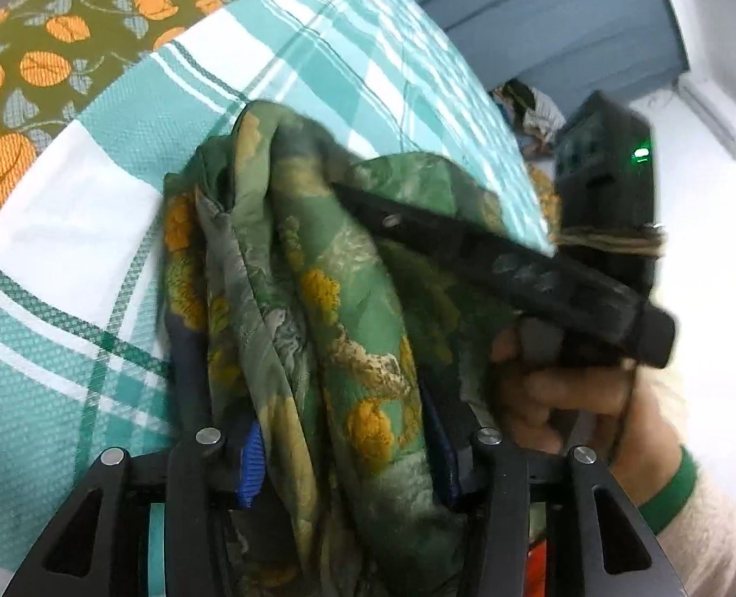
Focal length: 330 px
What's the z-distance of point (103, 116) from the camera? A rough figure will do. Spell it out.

Eleven centimetres.

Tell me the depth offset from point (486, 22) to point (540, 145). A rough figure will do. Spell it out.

Sixty-two centimetres.

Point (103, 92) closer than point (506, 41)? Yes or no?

Yes.

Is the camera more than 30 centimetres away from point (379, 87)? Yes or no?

Yes.

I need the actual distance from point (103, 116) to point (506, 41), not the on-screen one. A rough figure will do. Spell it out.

Two hundred forty-eight centimetres.

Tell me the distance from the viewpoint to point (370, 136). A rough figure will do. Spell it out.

Thirty centimetres.

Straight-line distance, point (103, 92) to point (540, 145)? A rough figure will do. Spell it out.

Two hundred seventy-seven centimetres.

